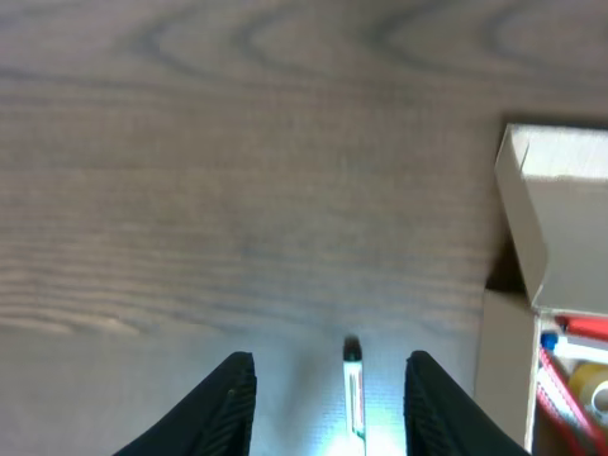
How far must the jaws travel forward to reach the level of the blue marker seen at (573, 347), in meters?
approximately 0.160 m
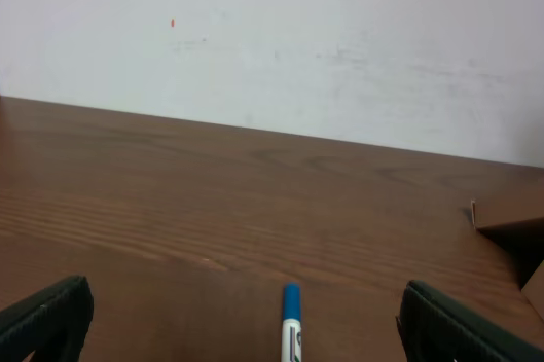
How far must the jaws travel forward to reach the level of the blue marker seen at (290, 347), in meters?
approximately 0.094 m
